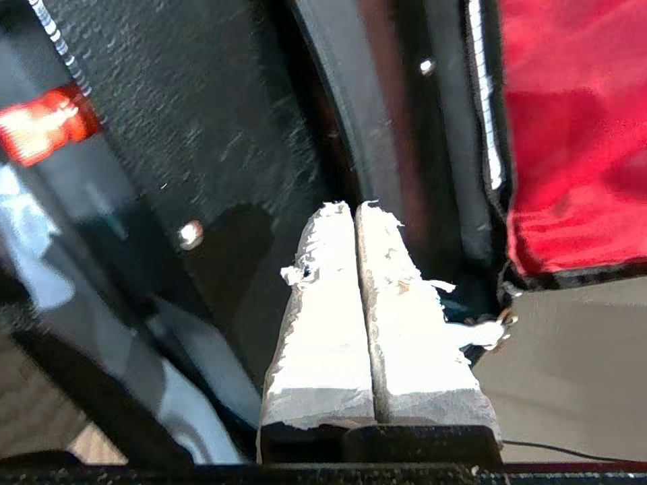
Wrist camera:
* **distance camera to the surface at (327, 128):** 0.18 metres.
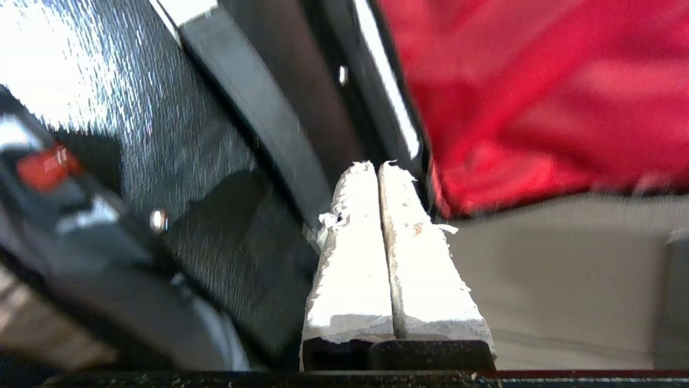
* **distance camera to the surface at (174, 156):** 0.19 metres.
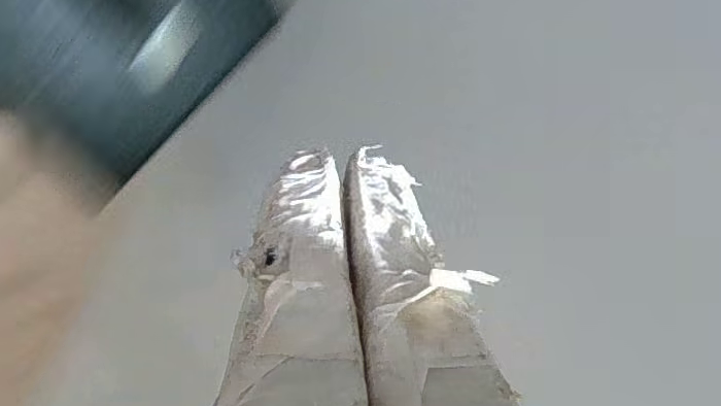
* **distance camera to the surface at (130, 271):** 0.55 metres.
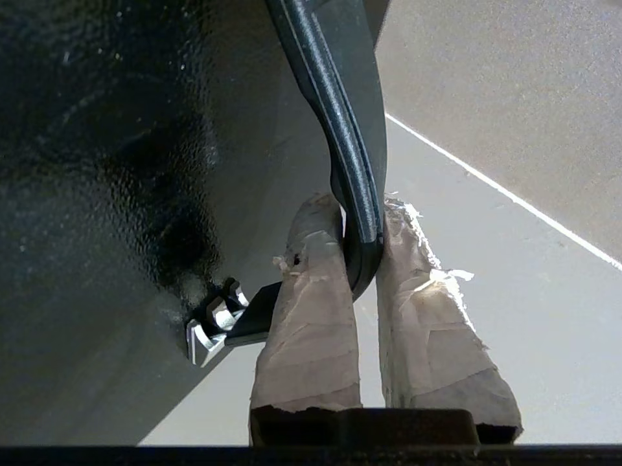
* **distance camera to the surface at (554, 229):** 0.41 metres.
